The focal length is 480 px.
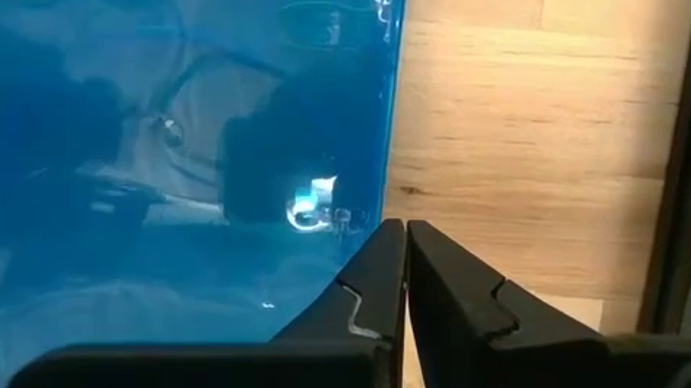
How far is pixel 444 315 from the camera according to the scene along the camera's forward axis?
74 mm

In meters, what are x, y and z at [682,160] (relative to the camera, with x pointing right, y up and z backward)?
(0.108, 0.011, -0.146)

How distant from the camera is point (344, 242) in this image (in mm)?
153

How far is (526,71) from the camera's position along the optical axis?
0.148m

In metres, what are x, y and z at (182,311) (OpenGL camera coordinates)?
(-0.054, -0.039, -0.162)

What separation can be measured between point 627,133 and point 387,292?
0.122 metres

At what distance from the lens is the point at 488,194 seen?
0.517 ft

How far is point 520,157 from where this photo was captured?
0.154 metres

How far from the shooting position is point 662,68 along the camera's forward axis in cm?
14.5

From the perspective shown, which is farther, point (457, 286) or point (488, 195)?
point (488, 195)

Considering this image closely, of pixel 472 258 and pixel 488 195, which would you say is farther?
pixel 488 195

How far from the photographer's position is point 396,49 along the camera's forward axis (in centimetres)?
13.7

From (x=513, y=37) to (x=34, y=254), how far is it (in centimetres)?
17.1

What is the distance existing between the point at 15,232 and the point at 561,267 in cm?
18.3

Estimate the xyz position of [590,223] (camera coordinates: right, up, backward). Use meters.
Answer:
(0.083, -0.010, -0.158)

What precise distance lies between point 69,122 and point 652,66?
0.609ft

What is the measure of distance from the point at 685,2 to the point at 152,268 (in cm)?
19.1

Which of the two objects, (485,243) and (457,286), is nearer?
(457,286)

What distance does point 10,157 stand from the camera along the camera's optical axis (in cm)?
15.5

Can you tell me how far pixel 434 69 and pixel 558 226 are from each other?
2.67 inches

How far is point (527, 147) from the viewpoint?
0.153 m
